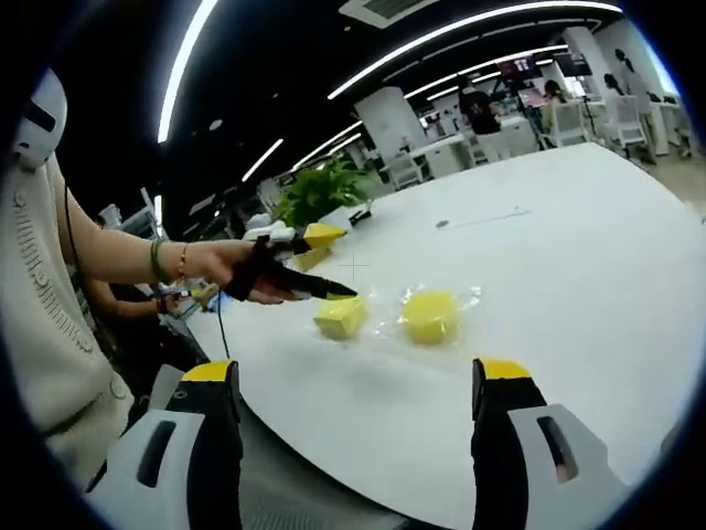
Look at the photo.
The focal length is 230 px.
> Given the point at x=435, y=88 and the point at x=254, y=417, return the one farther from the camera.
point at x=435, y=88
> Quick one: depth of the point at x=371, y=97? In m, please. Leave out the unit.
4.477
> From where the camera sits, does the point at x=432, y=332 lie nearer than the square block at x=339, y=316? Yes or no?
Yes.
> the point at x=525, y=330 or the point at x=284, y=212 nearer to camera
point at x=525, y=330
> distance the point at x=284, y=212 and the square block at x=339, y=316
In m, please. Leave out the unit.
0.601
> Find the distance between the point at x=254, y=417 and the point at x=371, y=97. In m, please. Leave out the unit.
5.868
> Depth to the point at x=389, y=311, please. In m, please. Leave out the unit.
0.398
